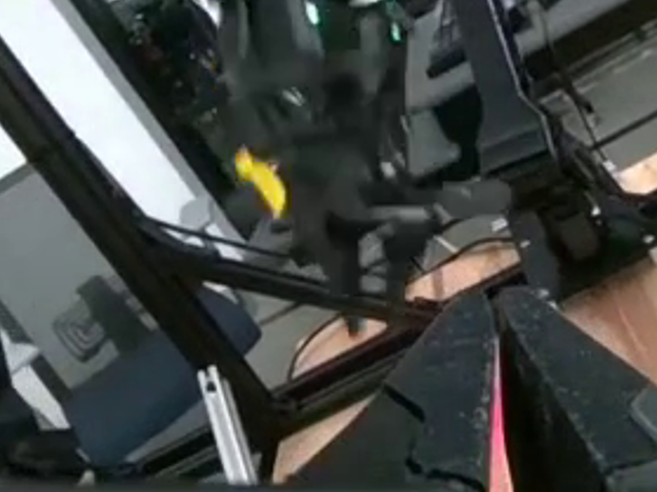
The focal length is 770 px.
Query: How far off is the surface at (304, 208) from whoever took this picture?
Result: 19.0 inches
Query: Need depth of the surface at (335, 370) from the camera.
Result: 32.7 inches
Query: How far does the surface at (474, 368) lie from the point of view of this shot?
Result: 3.1 inches
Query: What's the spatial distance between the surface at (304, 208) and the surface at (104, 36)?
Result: 141.0 inches
